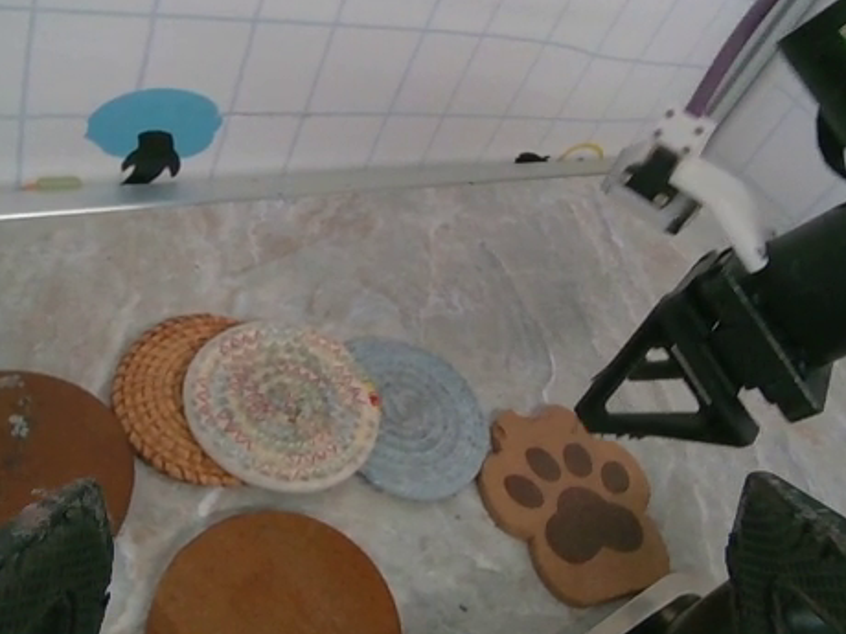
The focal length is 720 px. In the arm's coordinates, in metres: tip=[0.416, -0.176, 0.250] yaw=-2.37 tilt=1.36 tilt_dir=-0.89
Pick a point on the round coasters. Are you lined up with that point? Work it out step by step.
Round coasters: pixel (280, 403)
Spot straight below the gripper: below the picture
Error right in the picture ≈ 0.014 m
Error up in the picture ≈ 0.193 m
Picture right, in the arm's axes = (cos(yaw), sin(yaw)) = (cos(-2.37), sin(-2.37)) = (-0.717, -0.697)
Picture up, in the arm's axes = (-sin(yaw), cos(yaw)) = (0.697, -0.717)
Move = error right · picture right + error up · picture up = 0.014 · (-0.717, -0.697) + 0.193 · (0.697, -0.717) = (0.124, -0.148) m
Goal = tip + move = (0.416, -0.176) + (0.124, -0.148) = (0.540, -0.324) m
Length of the move = √(0.124² + (-0.148)²) = 0.193 m
Lined up (within 0.02 m)? 0.193 ≥ 0.02, so no
